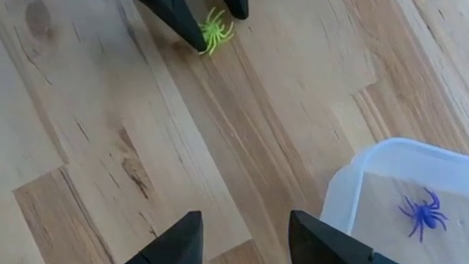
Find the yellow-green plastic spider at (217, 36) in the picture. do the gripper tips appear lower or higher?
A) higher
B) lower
B
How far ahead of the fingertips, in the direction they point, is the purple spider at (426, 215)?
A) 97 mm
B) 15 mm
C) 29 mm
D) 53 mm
A
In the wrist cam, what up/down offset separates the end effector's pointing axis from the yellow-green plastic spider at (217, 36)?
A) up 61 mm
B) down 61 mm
A
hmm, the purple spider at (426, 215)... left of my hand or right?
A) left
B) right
B
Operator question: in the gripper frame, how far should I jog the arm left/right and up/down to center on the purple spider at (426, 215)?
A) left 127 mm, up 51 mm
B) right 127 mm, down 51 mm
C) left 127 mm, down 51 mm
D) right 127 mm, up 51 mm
B
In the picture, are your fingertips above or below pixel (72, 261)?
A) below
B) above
B
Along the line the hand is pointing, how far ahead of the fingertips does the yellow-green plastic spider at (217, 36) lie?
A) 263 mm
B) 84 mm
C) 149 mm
C
